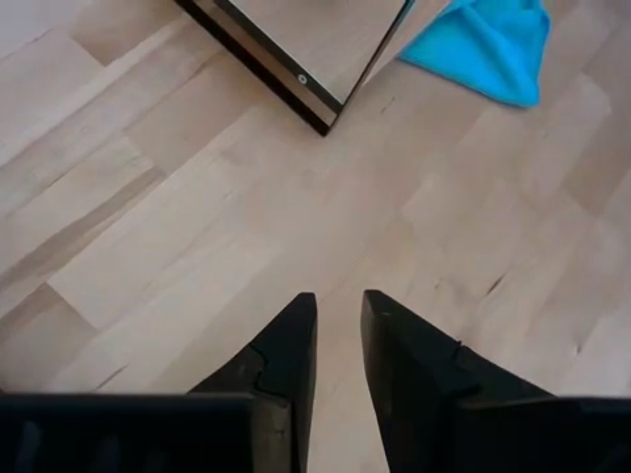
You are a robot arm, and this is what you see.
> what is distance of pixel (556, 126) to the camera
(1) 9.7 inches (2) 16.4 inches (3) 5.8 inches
(2)
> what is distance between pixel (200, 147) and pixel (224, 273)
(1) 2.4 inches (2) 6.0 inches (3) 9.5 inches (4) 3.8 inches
(4)
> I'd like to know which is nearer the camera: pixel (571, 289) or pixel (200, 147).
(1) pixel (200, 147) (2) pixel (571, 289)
(1)
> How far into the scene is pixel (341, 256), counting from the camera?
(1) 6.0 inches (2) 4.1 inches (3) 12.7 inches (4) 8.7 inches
(3)
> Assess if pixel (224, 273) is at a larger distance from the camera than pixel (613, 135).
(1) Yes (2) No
(2)
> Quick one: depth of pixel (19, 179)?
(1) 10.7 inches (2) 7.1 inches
(1)
